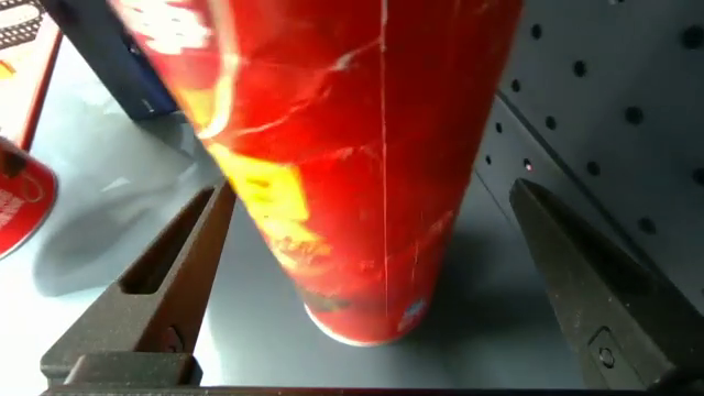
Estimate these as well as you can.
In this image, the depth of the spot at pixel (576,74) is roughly 0.131 metres.
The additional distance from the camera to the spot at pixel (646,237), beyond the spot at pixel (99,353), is 0.057 metres.
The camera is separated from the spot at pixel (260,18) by 0.044 metres.
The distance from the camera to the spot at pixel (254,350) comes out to 0.176 metres.
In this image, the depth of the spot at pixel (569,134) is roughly 0.142 metres.
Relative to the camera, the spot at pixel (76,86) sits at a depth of 0.308 metres.
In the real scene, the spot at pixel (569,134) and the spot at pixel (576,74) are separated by 0.024 metres, point to point.
